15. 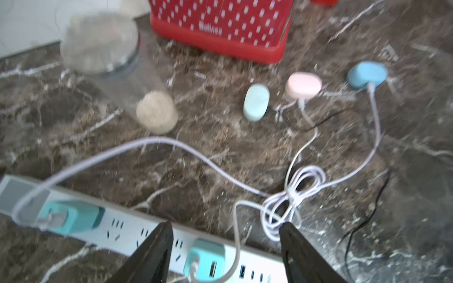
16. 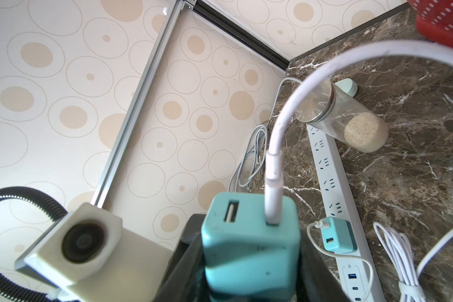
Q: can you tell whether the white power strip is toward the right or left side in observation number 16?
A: right
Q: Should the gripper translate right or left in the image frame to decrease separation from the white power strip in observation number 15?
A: left
